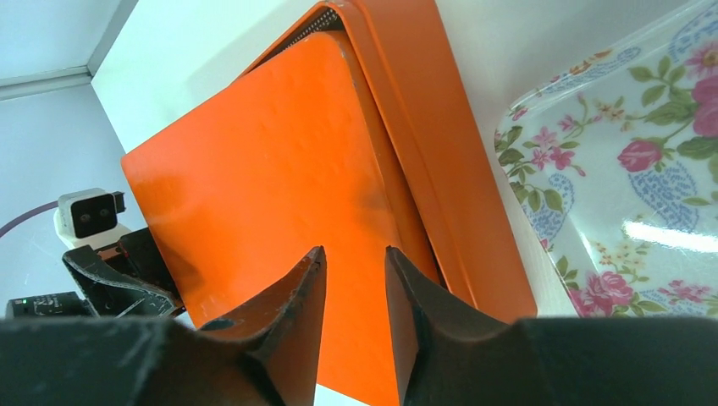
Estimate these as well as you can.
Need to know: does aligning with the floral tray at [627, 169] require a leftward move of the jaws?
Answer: No.
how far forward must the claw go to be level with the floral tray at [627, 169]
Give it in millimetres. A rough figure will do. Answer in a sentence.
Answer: The approach-axis offset between the TCP and the floral tray at [627, 169] is 23 mm.
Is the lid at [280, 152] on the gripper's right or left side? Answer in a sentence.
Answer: Relative to my fingers, the lid at [280, 152] is on my left.
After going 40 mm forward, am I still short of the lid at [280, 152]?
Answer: Yes.
